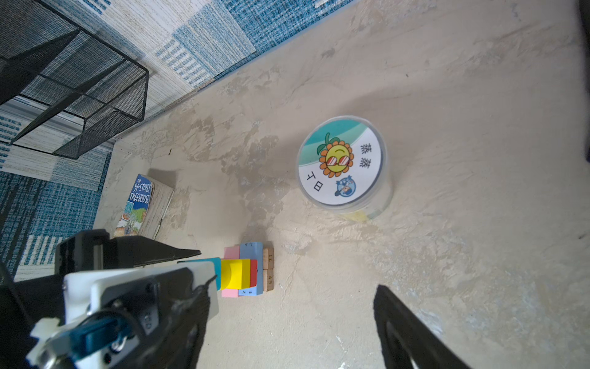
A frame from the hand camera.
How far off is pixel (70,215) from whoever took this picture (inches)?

24.5 inches, roughly.

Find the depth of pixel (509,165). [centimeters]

Its depth is about 19.4 centimeters.

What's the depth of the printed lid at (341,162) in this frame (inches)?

Estimated at 7.2 inches.

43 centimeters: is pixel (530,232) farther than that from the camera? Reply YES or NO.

NO

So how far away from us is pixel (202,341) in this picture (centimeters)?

Close to 8.8 centimeters.

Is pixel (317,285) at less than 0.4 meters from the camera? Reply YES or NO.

YES

